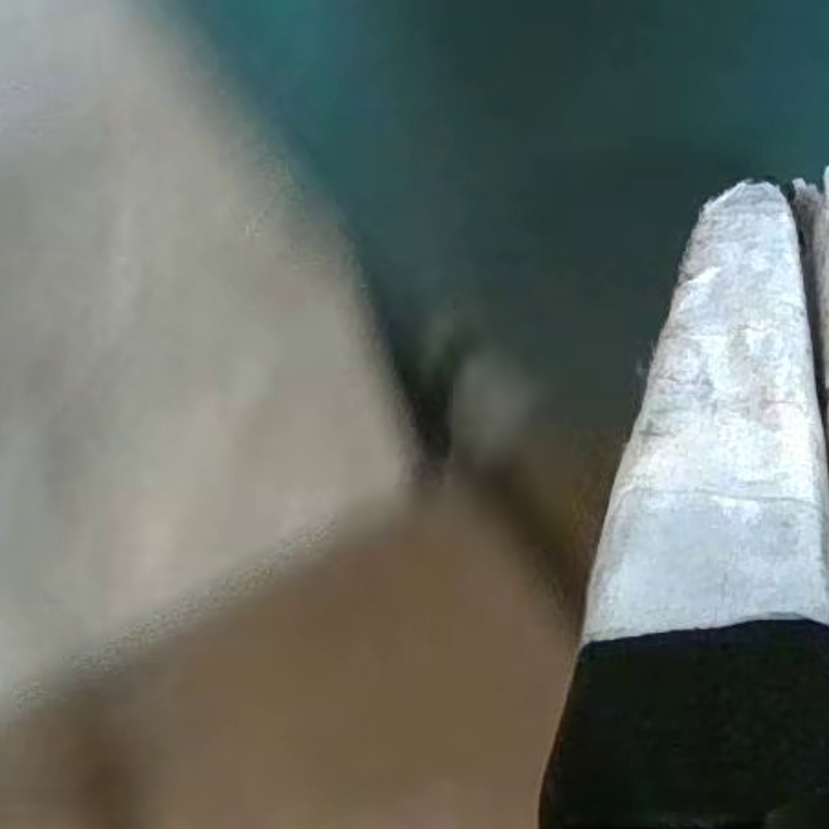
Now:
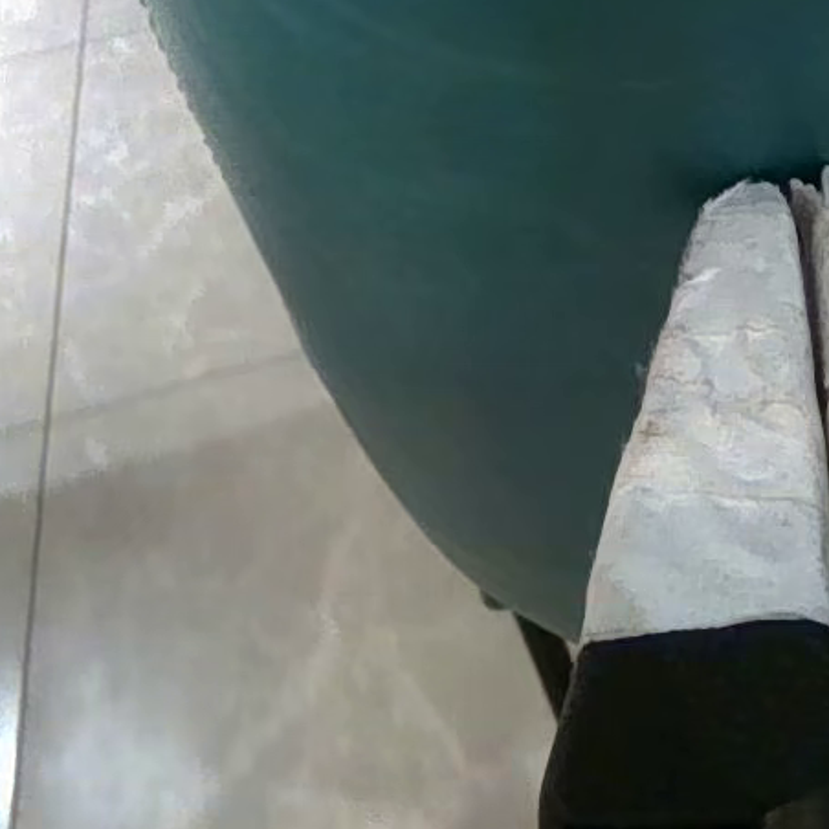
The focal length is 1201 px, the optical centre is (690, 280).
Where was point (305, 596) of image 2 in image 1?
[110, 260]
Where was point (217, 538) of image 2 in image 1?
[18, 233]
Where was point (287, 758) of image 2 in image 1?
[120, 374]
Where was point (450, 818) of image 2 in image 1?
[269, 385]
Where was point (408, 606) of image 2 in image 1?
[203, 249]
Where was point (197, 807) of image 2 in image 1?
[49, 423]
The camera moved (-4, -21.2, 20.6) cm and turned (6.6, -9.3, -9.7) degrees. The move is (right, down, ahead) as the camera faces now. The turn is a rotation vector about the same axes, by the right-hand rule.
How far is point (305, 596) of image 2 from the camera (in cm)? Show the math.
In image 1: (110, 260)
Lens distortion: small
Without the rotation = (110, 260) rotated by (-6.6, 9.3, 9.7) degrees = (333, 319)
Shift in y = 319 − 596 = -277 px
Pixels from centre = 319 − 280 = 39 px
Depth = (focal length × move down − pixels from centre × move ahead) / shift = (1201 × (-21.2) − 39 × 20.6) / (-277) = (-25461.2 − 803.4) / (-277) = -26264.6 / (-277) = 94.8 cm
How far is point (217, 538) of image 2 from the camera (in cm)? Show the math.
In image 1: (18, 233)
Lens distortion: small
Without the rotation = (18, 233) rotated by (-6.6, 9.3, 9.7) degrees = (260, 281)
Shift in y = 281 − 538 = -257 px
Pixels from centre = 281 − 280 = 1 px
Depth = (focal length × move down − pixels from centre × move ahead) / shift = (1201 × (-21.2) − 1 × 20.6) / (-257) = (-25461.2 − 20.6) / (-257) = -25481.8 / (-257) = 99.2 cm
